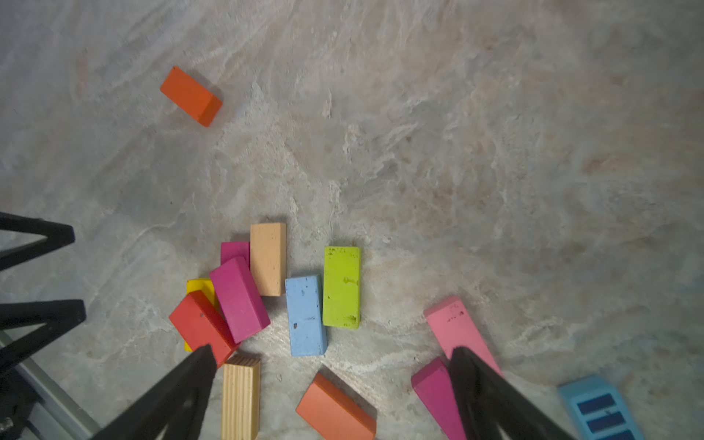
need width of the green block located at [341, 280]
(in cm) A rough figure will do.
3 cm
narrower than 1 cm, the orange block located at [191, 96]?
nope
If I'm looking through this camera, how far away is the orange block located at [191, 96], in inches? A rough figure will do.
10 in
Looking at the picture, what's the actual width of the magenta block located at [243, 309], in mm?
33 mm
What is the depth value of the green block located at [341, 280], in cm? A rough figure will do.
21 cm
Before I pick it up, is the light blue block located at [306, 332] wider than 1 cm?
yep
